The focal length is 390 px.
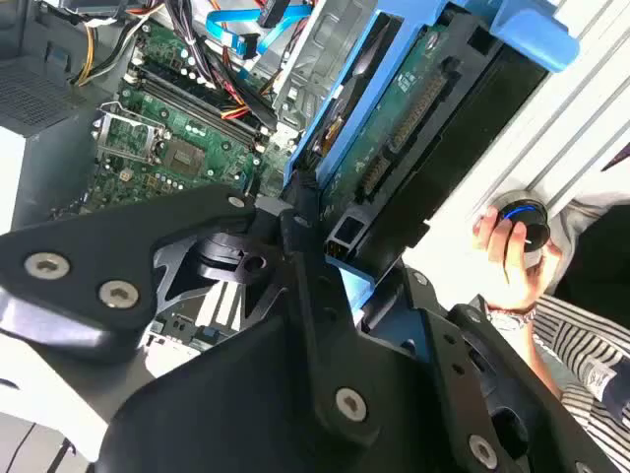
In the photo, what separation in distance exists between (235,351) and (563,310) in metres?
0.840

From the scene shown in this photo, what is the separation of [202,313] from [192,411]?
43.3 centimetres

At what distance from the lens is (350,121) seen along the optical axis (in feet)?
0.424

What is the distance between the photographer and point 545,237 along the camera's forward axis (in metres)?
0.467

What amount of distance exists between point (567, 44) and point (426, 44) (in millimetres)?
32

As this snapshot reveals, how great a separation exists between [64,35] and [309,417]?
489 mm

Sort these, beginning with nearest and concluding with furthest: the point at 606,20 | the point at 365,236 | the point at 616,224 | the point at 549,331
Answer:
the point at 365,236
the point at 606,20
the point at 616,224
the point at 549,331

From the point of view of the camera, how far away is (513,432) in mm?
90

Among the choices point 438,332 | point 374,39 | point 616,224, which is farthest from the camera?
point 616,224

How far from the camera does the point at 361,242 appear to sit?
0.389 ft

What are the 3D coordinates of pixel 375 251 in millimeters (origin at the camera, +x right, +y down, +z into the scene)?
(19, 5, 119)

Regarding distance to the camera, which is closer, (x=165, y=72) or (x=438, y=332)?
(x=438, y=332)

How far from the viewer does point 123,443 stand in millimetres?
50

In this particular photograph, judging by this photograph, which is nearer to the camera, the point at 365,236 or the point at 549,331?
the point at 365,236

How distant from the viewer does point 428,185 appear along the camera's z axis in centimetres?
10.5

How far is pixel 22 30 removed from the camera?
398mm

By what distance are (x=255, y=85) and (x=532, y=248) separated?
1.237ft

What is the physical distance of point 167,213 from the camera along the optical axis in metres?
0.090

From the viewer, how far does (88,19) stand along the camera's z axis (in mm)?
305

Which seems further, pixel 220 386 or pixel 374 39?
pixel 374 39

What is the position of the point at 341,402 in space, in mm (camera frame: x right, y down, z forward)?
(5, 27, 63)

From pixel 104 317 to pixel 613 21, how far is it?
52.8 cm

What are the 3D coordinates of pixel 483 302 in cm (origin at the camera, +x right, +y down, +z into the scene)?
(24.1, 9.5, 54.9)
